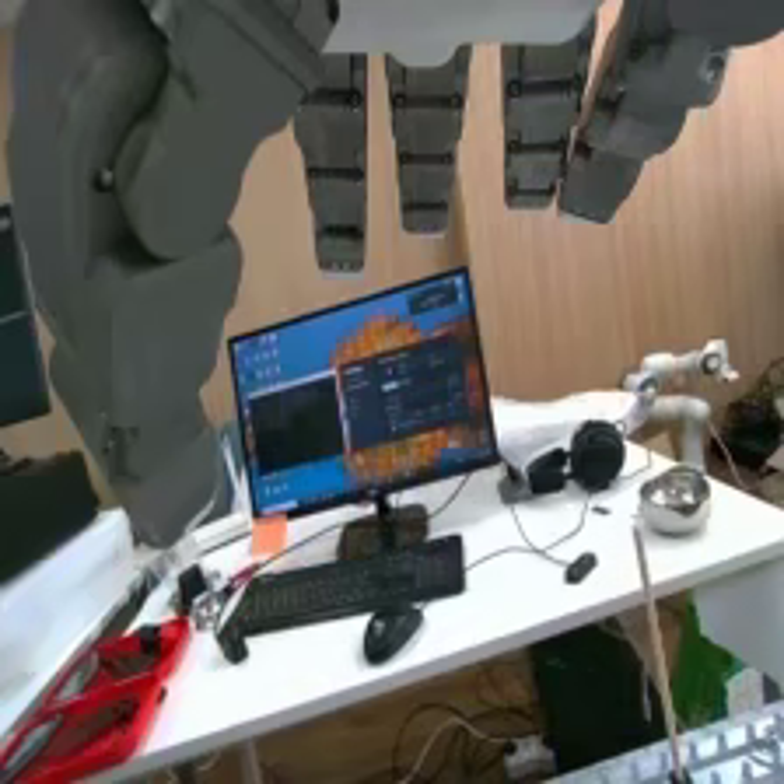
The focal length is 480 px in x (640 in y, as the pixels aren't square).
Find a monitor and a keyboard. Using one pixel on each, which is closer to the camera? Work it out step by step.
Monitor: pixel (379, 397), depth ≈ 103.1 cm
Keyboard: pixel (432, 568), depth ≈ 85.6 cm
Compare the depths: 85.6 < 103.1
Answer: keyboard
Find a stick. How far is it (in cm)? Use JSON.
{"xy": [659, 663], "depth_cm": 30.8}
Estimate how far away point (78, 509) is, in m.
1.12
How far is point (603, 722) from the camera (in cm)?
84.7
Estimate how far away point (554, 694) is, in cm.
93.3
